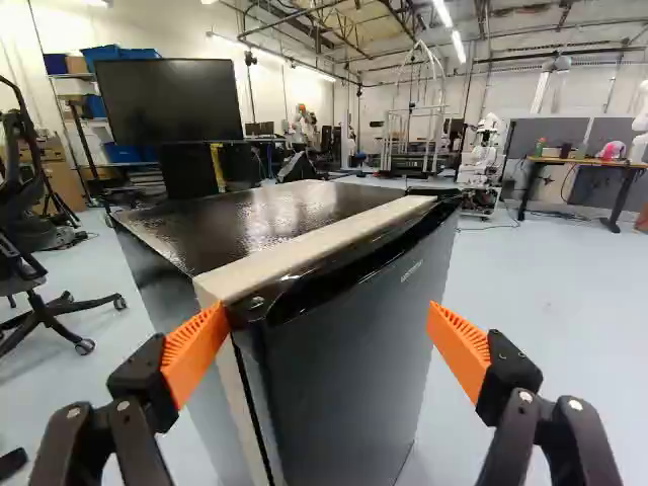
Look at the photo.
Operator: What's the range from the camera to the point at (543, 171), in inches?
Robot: 123.0 in
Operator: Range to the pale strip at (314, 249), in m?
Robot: 0.235 m
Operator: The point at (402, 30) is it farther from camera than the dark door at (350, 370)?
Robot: yes
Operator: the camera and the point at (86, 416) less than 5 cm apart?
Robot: no
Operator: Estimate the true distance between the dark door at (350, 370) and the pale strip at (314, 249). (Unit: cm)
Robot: 13.4 cm
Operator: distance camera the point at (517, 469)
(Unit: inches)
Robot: 3.0 in
